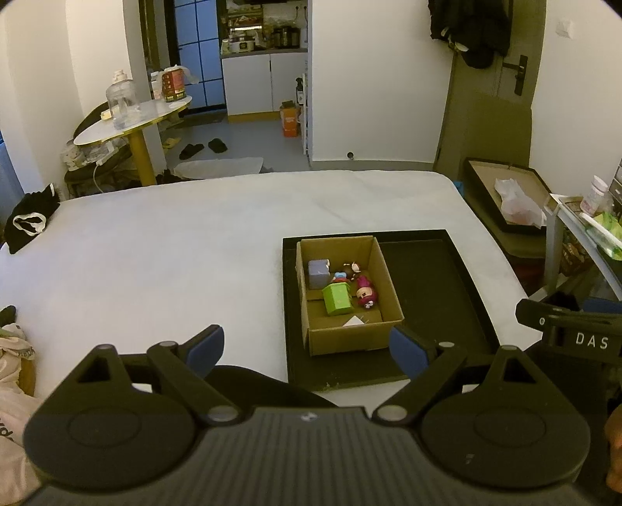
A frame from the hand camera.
The straight-line distance between the grey-blue cube at (318, 273) and the white bed at (175, 249) is 0.39m.
In the depth comparison of the small cardboard box at (351, 335) and the white bed at (175, 249), the closer one is the small cardboard box.
The range from the camera to the round table at (134, 129) is 0.79m.
The distance between the lens and the black tray at (458, 304) is 0.56m.
The camera sees the grey-blue cube at (318, 273) at a depth of 0.56m.
The distance from the camera to the green block at (337, 298) is 0.52m.
The segment joining the small cardboard box at (351, 335) and the green block at (337, 298) has a length of 0.10m.
In camera coordinates, the surface at (384, 69) has a depth of 1.45m.
